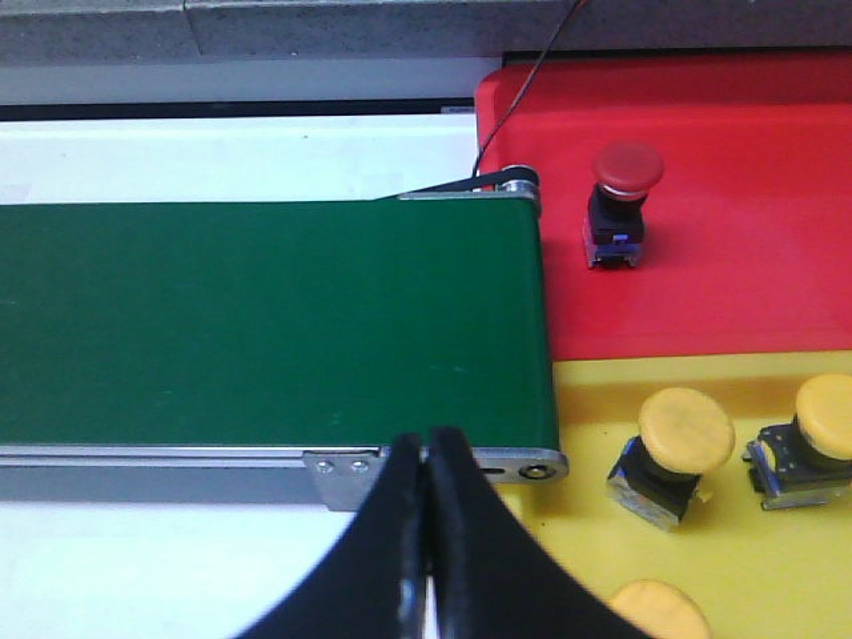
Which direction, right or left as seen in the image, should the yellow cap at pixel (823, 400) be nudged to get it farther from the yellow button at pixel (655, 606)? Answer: right
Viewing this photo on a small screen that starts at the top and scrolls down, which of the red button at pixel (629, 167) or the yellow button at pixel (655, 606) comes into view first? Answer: the red button
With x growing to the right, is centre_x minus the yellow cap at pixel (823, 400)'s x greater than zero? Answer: no
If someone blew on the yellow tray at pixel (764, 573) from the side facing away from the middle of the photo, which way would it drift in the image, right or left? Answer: left
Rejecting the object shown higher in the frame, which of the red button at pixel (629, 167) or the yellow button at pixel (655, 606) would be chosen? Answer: the yellow button
